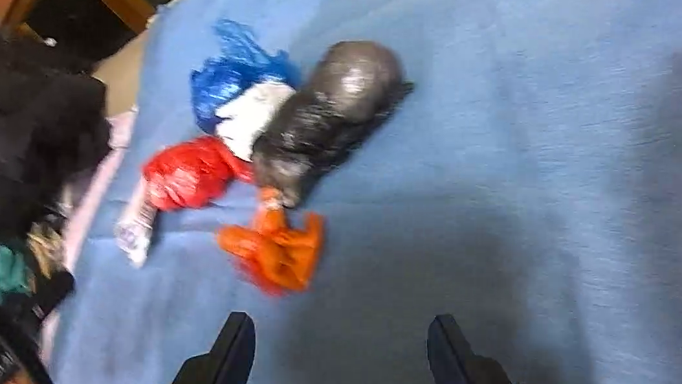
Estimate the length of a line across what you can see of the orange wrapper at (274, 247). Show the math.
Actual span ≈ 5.3 cm
Opposite edges: (245, 275), (311, 213)
Span in pixels = √((311 − 245)² + (275 − 213)²) = 91 px
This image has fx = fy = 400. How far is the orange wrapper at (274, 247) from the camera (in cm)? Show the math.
Distance = focal length × actual span ÷ span in pixels = 400 × 5.3 ÷ 91 = 23.3 cm
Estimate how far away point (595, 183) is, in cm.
15.2
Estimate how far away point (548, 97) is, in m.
0.189
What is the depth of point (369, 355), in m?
0.174
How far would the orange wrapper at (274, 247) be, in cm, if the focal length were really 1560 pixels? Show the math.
Distance = focal length × actual span ÷ span in pixels = 1560 × 5.3 ÷ 91 = 90.9 cm
